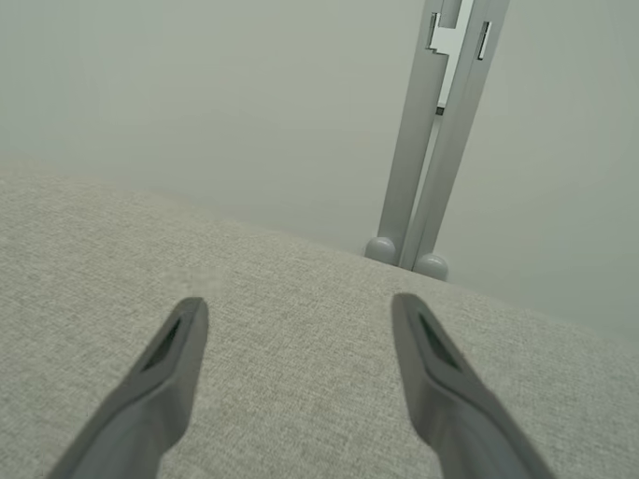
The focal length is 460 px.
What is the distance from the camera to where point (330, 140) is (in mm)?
602

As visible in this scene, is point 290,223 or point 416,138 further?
point 290,223

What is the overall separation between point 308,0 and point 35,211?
0.40 metres

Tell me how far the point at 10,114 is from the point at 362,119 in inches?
25.62

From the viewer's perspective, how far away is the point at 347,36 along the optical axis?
54.8 cm

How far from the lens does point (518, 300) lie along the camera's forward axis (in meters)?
0.58

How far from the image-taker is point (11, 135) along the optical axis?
0.81m

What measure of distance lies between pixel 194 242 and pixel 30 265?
9.3 cm

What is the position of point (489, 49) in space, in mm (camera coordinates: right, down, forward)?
(172, -192, 494)

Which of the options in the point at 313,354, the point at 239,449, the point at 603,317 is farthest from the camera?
the point at 603,317

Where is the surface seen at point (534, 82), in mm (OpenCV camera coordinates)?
(216, -157, 489)

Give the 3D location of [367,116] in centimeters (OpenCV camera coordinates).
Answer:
(5.7, -14.8, 57.5)

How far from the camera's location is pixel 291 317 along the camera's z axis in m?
0.22

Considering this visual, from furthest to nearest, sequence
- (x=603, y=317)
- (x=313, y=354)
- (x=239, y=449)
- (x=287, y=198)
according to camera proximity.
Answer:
(x=287, y=198) → (x=603, y=317) → (x=313, y=354) → (x=239, y=449)

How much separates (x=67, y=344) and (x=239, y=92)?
0.51m

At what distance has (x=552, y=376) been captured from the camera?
0.21m

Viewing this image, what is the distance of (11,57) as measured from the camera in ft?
2.44

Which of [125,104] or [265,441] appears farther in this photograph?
[125,104]

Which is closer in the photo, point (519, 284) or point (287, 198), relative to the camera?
point (519, 284)

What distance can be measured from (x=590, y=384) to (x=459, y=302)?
7.6cm

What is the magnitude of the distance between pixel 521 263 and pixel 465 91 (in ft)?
0.69

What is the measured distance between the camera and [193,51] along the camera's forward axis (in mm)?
624

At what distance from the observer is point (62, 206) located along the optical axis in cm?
30.3
